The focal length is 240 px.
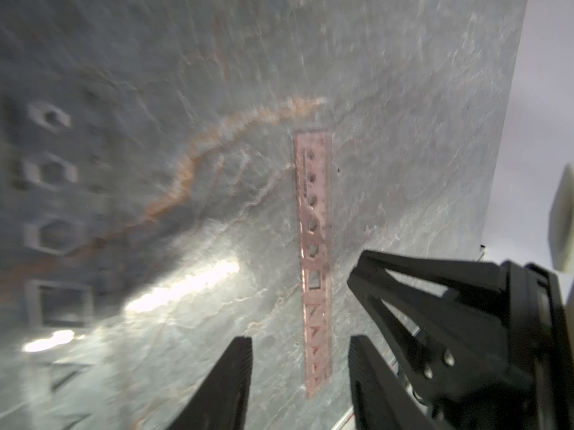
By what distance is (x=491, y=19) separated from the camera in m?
0.302

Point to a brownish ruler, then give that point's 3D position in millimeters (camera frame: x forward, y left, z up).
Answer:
(315, 238), at (175, -21, -16)

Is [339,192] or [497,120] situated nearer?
[339,192]

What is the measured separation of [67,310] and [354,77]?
0.637 feet

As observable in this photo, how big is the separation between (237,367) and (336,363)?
0.190 m

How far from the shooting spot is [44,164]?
84 mm

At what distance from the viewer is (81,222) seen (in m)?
0.093

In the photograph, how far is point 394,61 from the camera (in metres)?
0.191

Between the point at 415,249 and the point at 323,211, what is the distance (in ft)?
0.606

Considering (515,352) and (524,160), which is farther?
(524,160)

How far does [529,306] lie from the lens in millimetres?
104

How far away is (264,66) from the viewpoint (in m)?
0.124

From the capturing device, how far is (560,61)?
14.91 inches

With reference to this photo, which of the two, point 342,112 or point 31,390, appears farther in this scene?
point 342,112

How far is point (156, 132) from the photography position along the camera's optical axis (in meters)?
0.101

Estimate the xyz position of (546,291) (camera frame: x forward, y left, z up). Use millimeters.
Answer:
(112, -125, -35)

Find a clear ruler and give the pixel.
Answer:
[53,231]

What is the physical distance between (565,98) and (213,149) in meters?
0.592

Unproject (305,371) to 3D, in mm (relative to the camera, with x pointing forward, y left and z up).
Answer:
(201, -16, -121)
